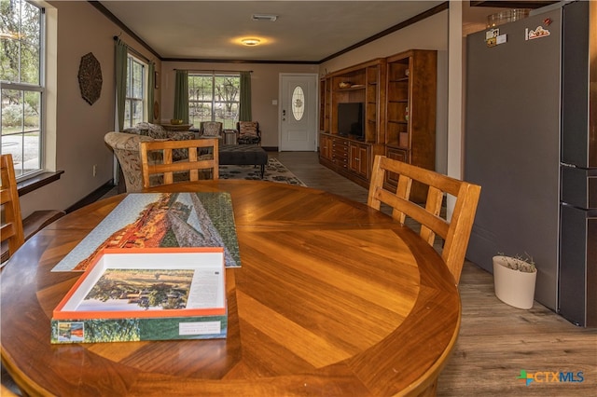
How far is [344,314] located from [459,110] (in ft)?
10.1

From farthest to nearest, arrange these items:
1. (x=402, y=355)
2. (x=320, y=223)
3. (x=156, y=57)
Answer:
(x=156, y=57) > (x=320, y=223) > (x=402, y=355)

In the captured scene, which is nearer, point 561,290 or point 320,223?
point 320,223

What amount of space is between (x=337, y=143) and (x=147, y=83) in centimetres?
409

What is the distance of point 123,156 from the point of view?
4211 millimetres

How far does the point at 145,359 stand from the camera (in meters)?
0.61

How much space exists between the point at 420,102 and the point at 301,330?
16.7 feet

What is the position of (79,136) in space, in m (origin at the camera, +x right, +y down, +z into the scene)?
(-2.48, -0.70, 4.83)

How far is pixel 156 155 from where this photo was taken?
14.3 ft

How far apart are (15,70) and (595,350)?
14.5 feet

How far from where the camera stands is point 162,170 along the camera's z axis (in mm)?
2176

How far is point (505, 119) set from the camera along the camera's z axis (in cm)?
285

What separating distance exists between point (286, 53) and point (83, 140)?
20.0 ft

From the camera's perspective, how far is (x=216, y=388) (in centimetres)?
55

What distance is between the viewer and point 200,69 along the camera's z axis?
11164 millimetres

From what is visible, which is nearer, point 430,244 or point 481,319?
point 430,244

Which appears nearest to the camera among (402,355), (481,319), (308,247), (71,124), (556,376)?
(402,355)

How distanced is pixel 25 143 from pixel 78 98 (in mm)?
1177

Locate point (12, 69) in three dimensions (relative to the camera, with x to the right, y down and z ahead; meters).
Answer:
(-2.32, -1.05, 3.46)

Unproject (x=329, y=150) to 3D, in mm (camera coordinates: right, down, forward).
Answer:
(636, -977, 8672)

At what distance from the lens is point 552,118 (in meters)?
2.42

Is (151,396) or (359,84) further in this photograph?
(359,84)

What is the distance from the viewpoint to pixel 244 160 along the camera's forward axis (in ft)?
23.6
